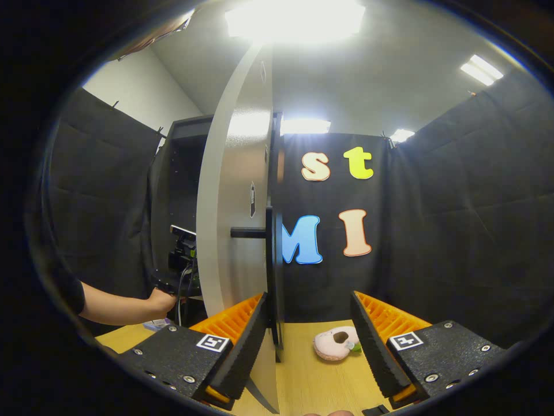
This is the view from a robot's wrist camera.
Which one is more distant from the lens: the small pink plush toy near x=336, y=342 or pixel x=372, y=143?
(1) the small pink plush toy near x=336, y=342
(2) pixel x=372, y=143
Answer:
(2)
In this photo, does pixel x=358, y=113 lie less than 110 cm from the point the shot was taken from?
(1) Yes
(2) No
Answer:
(2)
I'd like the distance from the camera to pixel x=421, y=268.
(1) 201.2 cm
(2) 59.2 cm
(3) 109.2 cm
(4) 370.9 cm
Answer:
(2)
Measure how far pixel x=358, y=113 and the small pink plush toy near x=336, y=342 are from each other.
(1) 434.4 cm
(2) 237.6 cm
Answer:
(2)
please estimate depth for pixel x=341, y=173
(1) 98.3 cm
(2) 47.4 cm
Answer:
(1)
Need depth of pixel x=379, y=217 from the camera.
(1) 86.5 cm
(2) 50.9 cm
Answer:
(1)
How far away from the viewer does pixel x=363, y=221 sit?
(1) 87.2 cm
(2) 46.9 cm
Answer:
(1)
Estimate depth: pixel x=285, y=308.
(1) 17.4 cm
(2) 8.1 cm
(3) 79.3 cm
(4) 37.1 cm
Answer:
(3)
